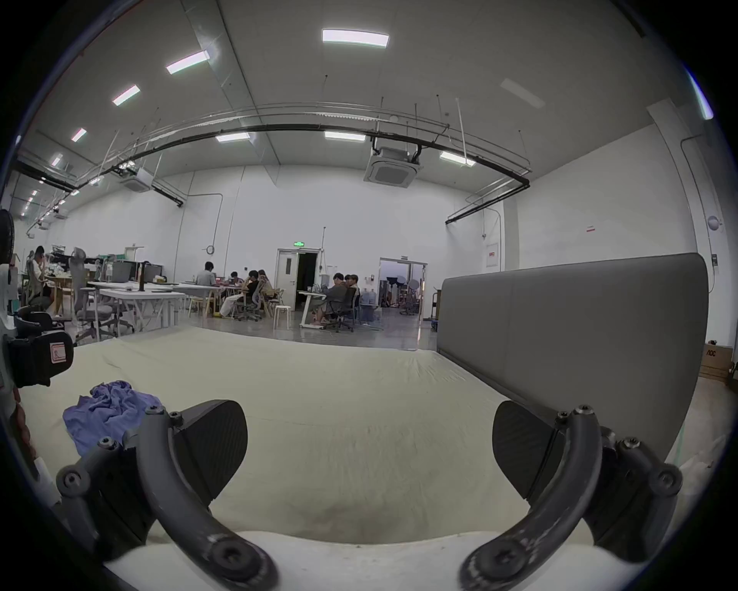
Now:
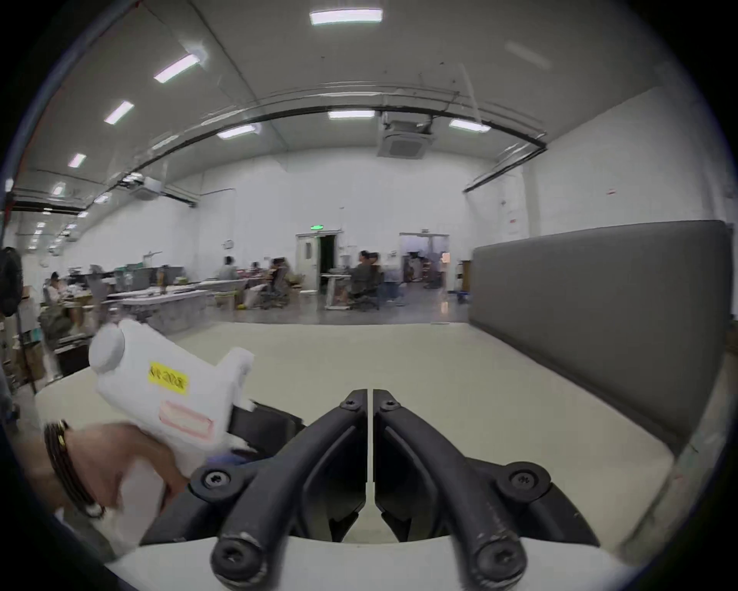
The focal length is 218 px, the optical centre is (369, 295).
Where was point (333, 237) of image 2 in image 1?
[315, 255]
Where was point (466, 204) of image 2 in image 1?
[447, 235]
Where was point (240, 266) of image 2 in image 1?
[219, 274]
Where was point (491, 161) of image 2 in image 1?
[474, 194]
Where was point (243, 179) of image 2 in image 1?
[232, 186]
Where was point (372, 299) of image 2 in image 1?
[347, 321]
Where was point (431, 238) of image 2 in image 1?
[410, 265]
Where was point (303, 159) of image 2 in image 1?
[293, 174]
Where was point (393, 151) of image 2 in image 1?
[379, 176]
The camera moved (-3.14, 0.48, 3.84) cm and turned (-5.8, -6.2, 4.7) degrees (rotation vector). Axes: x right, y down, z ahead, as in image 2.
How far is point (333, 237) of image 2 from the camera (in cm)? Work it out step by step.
Same point in image 1: (315, 255)
Lens distortion: small
With the camera's turn undone = (315, 255) rotated by (5.8, 6.2, -4.7) degrees = (335, 236)
Shift in x = 335 - 333 = 2 px, too small to triangulate
Estimated depth: about 705.3 cm
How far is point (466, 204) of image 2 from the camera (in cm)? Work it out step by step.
Same point in image 1: (447, 235)
Lens distortion: too large to triangulate
Estimated depth: about 699.0 cm
